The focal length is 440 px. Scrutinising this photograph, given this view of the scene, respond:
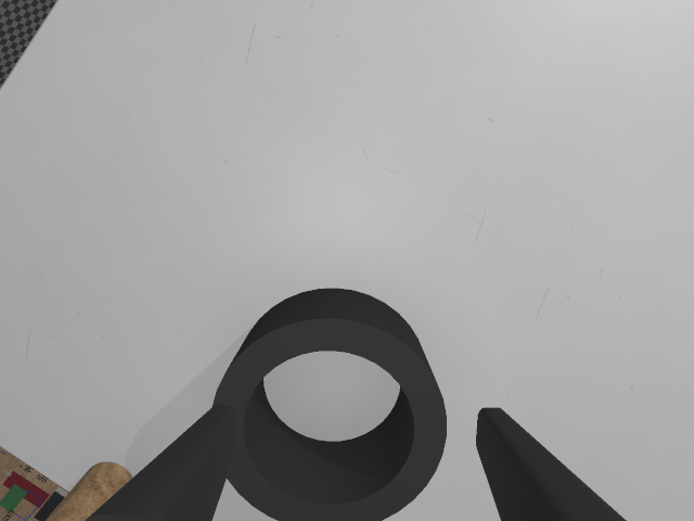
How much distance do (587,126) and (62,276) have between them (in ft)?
0.909

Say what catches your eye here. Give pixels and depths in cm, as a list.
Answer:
- cylinder (91, 492): 22.8 cm

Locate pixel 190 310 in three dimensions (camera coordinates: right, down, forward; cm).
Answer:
(-8.4, 2.7, 23.2)

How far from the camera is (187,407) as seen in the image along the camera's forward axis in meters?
0.244

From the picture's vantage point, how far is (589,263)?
227 mm

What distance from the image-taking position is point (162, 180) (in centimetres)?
21.8

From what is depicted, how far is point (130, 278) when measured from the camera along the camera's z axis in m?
0.228

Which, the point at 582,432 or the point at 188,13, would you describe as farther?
the point at 582,432

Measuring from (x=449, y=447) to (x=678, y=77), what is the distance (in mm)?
223

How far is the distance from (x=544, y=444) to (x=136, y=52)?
297 millimetres

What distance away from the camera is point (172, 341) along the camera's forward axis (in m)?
0.236

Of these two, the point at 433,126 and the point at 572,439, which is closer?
the point at 433,126

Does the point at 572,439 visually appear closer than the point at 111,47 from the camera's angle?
No

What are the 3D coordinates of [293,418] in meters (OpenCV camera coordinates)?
(-0.030, 0.089, 0.245)

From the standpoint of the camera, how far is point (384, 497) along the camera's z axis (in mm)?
200

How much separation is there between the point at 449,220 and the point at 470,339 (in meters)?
0.066

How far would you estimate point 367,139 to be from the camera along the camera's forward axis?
21.4cm

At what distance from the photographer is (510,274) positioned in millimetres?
228
